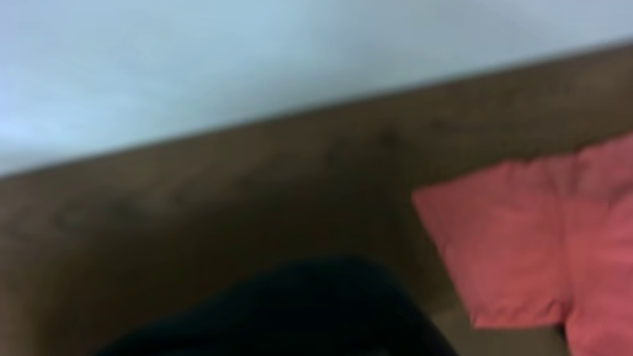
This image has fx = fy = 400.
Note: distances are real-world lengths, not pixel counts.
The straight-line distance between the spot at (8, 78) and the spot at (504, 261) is 65.7 centimetres.
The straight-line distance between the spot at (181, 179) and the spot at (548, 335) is 54.8 centimetres.
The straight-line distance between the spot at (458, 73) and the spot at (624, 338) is 40.6 centimetres.
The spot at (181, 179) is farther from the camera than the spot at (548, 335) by 17.3 centimetres.
